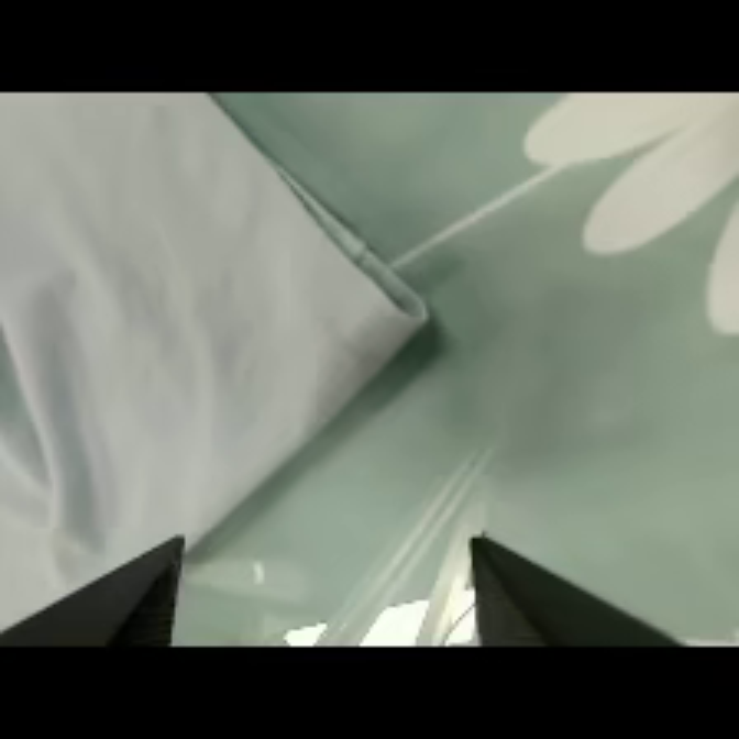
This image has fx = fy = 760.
The depth of the spot at (x=394, y=278) is 18.0 centimetres.
distance from the spot at (x=394, y=278) to the spot at (x=658, y=618) is roughly 10.8 centimetres
The nearer to the camera, of the spot at (x=658, y=618) and the spot at (x=555, y=156), is the spot at (x=555, y=156).
From the camera's viewpoint, the closer of the spot at (x=160, y=437) and the spot at (x=367, y=404) is the spot at (x=367, y=404).
The Euclidean distance from the spot at (x=565, y=364) to the spot at (x=367, y=404) measures 5.3 centimetres.
